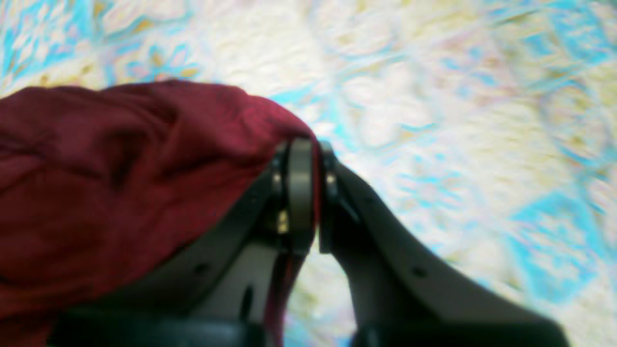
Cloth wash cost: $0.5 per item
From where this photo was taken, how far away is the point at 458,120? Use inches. 9.4 inches.
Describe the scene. A dark gripper reaches in from the bottom of the view and meets a crumpled dark red cloth on the left. Beneath them is a pale surface with a blurry blue, white and yellow pattern. The whole image is rather soft and out of focus.
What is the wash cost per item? The wash cost is $0.5 per item.
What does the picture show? It shows a dark gripper at a bunched-up maroon fabric over a light, colourfully patterned surface.
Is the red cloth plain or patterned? Plain
